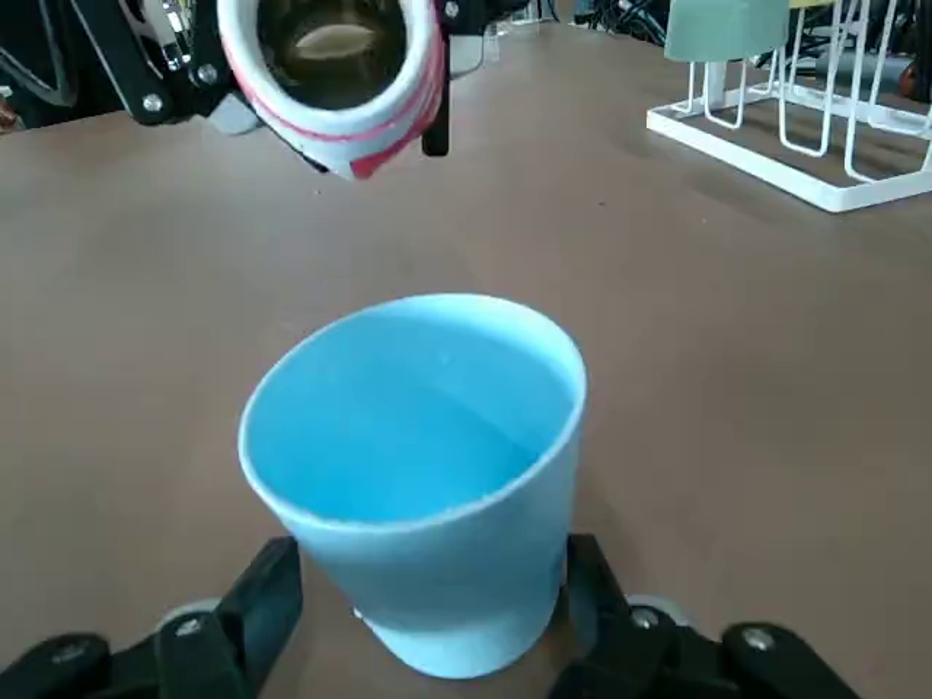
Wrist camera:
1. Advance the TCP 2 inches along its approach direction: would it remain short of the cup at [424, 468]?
no
